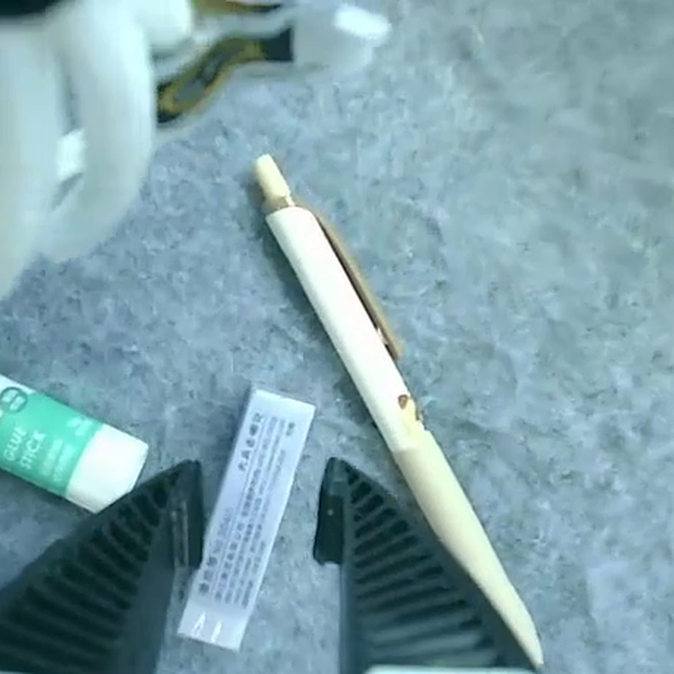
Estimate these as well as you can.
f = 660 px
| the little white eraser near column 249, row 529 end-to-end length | 5.9 cm |
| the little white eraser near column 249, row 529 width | 1.6 cm |
